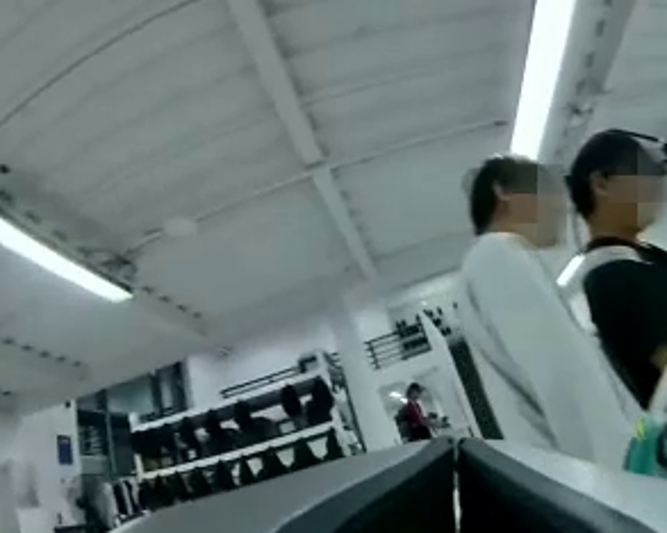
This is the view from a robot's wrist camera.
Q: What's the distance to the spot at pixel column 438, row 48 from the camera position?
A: Somewhere near 1711 millimetres.
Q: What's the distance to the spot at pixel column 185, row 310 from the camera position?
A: Somewhere near 3720 millimetres.
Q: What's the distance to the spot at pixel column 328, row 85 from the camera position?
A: Somewhere near 1870 millimetres.
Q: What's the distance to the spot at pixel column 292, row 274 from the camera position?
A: Somewhere near 3623 millimetres.
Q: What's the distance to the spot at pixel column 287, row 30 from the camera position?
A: Somewhere near 1560 millimetres.
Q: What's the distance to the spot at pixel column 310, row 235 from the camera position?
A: Somewhere near 3103 millimetres.
